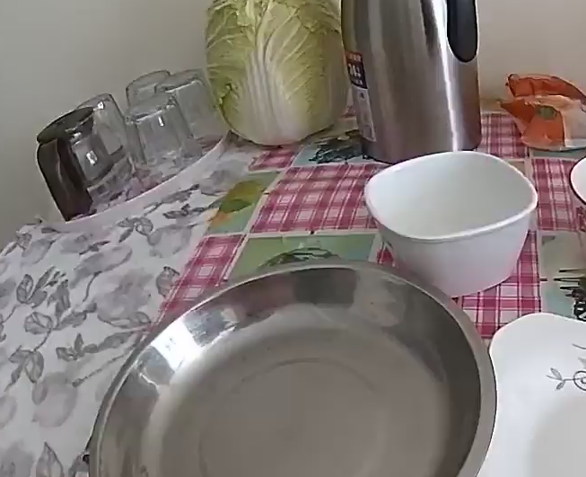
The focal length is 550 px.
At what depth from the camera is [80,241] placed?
600mm

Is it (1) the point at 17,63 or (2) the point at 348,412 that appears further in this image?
(1) the point at 17,63

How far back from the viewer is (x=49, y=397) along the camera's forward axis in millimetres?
398

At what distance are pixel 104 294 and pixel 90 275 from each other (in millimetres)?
47

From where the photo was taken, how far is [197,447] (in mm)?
315

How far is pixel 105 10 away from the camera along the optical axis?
0.747m

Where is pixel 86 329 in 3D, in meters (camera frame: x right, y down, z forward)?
(-0.181, 0.067, 0.453)

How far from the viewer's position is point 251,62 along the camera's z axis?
0.553 metres

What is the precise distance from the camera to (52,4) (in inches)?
29.78

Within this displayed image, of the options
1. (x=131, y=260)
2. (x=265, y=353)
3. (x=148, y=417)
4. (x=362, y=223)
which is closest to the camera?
(x=148, y=417)

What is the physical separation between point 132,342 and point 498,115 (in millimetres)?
461

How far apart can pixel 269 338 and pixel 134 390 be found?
0.099m

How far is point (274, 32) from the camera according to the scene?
1.752 feet

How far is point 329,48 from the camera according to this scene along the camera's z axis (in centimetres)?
56.7

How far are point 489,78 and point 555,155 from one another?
210 mm

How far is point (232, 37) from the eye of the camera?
540 millimetres

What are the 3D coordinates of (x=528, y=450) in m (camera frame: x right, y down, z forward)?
(0.119, 0.105, 0.245)

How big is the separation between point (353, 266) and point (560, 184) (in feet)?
0.735

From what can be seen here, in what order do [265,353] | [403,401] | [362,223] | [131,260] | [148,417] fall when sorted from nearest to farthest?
[403,401], [148,417], [265,353], [362,223], [131,260]

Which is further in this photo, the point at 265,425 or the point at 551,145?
the point at 551,145

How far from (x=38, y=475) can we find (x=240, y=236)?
0.262m

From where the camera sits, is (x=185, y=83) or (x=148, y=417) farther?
(x=185, y=83)

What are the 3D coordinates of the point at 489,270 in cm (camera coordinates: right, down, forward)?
(12.8, 1.8, 34.8)
